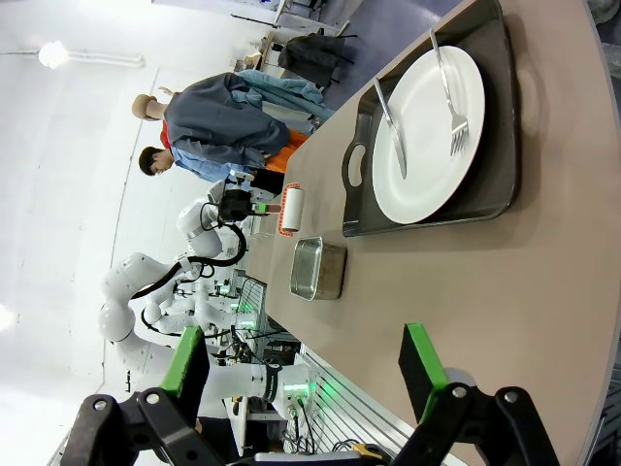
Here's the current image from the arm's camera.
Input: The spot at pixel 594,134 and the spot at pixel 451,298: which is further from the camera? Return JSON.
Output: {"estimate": "spot at pixel 451,298"}
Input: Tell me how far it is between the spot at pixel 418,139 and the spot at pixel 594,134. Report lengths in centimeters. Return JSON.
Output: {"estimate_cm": 27.3}
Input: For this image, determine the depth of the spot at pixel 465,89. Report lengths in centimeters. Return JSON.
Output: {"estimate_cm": 37.9}
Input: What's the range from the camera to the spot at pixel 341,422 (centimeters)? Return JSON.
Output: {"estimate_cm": 85.2}
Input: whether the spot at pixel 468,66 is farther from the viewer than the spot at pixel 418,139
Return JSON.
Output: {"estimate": false}
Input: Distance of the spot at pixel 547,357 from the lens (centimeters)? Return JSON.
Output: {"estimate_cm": 24.3}
